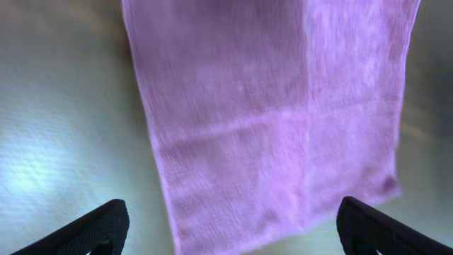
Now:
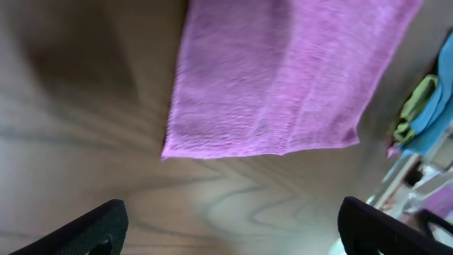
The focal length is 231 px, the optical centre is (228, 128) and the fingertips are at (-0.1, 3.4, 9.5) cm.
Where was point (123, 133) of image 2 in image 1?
out of view
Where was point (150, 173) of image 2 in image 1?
out of view
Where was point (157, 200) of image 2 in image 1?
out of view
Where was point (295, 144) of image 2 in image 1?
[319, 216]
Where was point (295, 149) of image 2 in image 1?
[321, 220]
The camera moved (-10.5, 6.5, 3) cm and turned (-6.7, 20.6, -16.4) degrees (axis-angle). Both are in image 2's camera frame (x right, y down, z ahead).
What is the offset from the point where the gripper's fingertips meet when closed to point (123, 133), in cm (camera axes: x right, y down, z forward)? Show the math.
Match in image 1: out of view, so can't triangulate
Depth ≈ 14.1 cm
Right of the camera = (x - centre x) × depth / focal length = (123 - 228) × 14.1 / 231 = -6.4 cm
Down from the camera = (y - centre y) × depth / focal length = (133 - 128) × 14.1 / 231 = 0.3 cm
Offset = (right, down, depth) - fingertips = (-6.4, 0.3, 14.1) - (-0.1, 3.4, 9.5) = (-6.3, -3.1, 4.6) cm
Would the fingertips close on that exact spot? no
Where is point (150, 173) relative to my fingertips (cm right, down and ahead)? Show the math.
Match in image 1: out of view, so can't triangulate
Depth ≈ 16.9 cm
Right of the camera = (x - centre x) × depth / focal length = (150 - 228) × 16.9 / 231 = -5.7 cm
Down from the camera = (y - centre y) × depth / focal length = (173 - 128) × 16.9 / 231 = 3.3 cm
Offset = (right, down, depth) - fingertips = (-5.7, 3.3, 16.9) - (-0.1, 3.4, 9.5) = (-5.6, -0.1, 7.4) cm
Would the fingertips close on that exact spot? no
